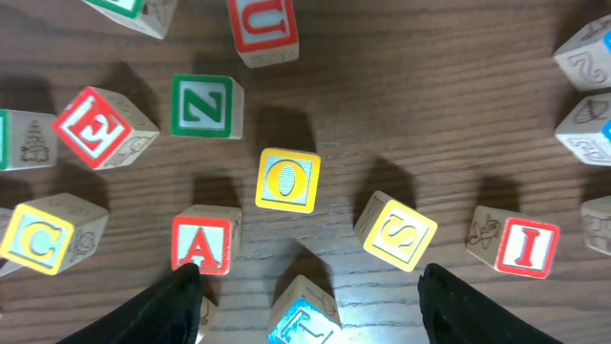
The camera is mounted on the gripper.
I need to line up with the block at [102, 127]. How far sideways?
3.9 inches to the left
Operator here: in the gripper camera, should I jog up or down to aim at the block at [102, 127]?
Up
Does the wooden cube at [304, 316] lie closer than 1 inch to the tips of the claw? Return a boolean.
False
I need the approach-axis distance from the fingertips to the block at [102, 127].
Around 2.8 inches
